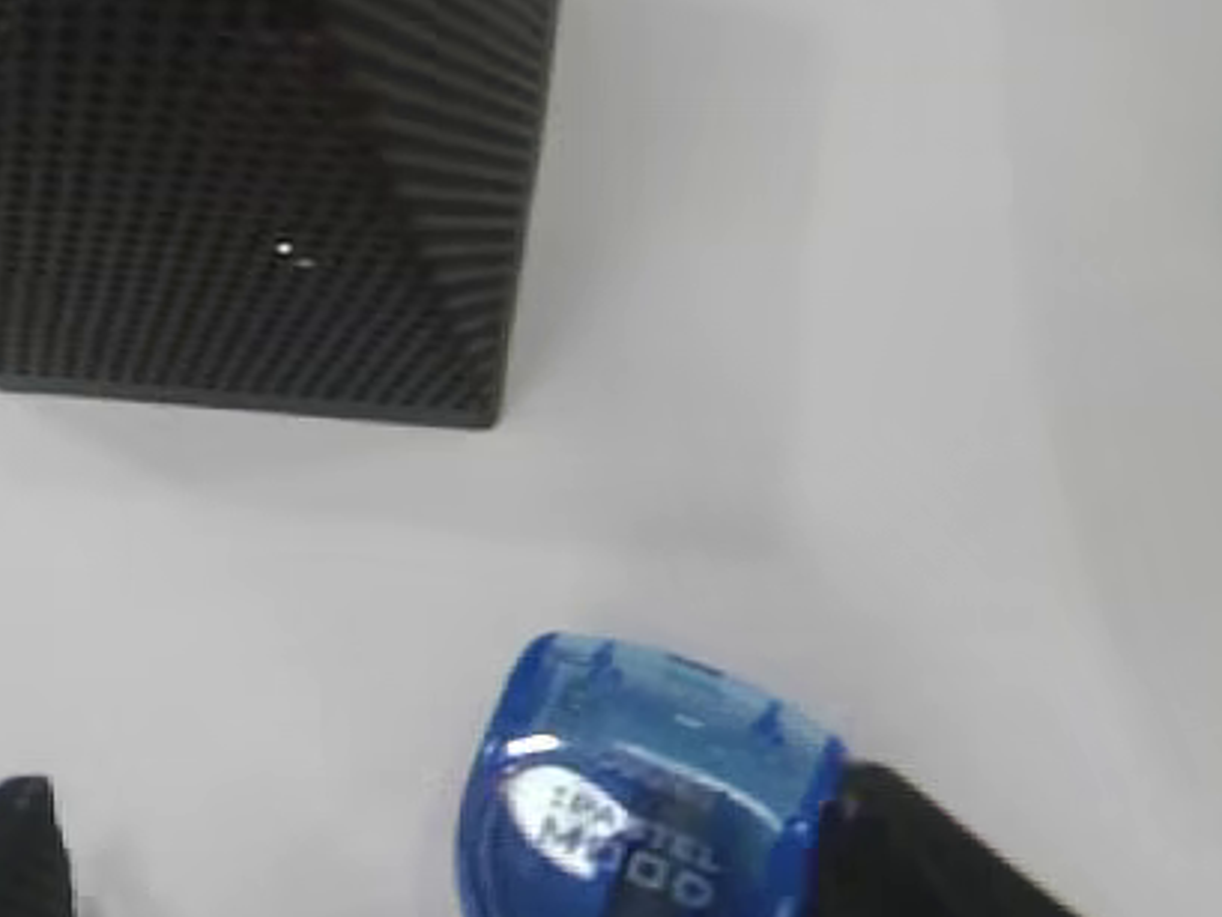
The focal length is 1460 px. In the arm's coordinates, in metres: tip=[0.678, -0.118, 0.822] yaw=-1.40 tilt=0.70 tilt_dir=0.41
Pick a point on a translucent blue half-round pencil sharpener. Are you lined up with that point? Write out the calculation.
Translucent blue half-round pencil sharpener: pixel (640, 840)
Going straight down, the gripper lands at: (485, 827)
Gap right in the picture: about 0.016 m
Gap up in the picture: about -0.002 m
Picture right, in the arm's axes = (cos(yaw), sin(yaw)) = (cos(-1.40), sin(-1.40)) = (0.170, -0.985)
Picture up, in the arm's axes = (-sin(yaw), cos(yaw)) = (0.985, 0.170)
Move = gap right * picture right + gap up * picture up = 0.016 * (0.170, -0.985) + (-0.002) * (0.985, 0.170) = (0.001, -0.016) m
Target = tip + move = (0.678, -0.118) + (0.001, -0.016) = (0.679, -0.134) m
Distance to move = sqrt(0.001^2 + (-0.016)^2) = 0.016 m
Lined up (within 0.02 m)? 0.016 < 0.02, so yes
